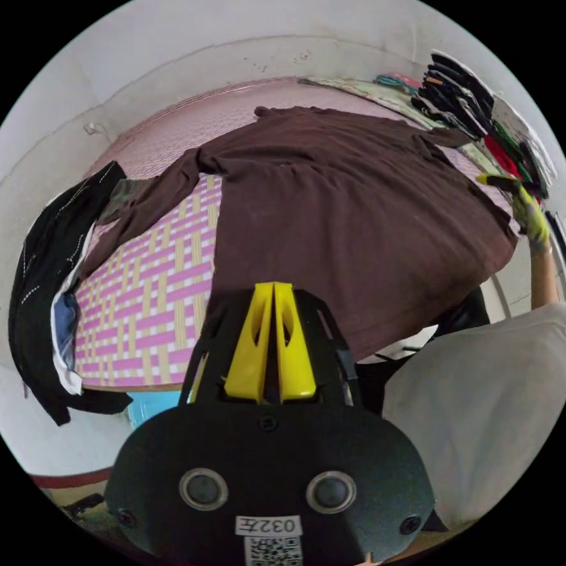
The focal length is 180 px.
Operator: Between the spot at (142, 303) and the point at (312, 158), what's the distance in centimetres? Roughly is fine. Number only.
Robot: 36
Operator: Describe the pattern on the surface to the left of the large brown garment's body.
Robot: Pink and cream woven-look checks
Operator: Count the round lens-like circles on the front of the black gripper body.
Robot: There are two round lens-like circles.
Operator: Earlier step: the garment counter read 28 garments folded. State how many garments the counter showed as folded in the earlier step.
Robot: 28 garments
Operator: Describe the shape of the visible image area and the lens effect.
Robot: Circular, with fisheye distortion
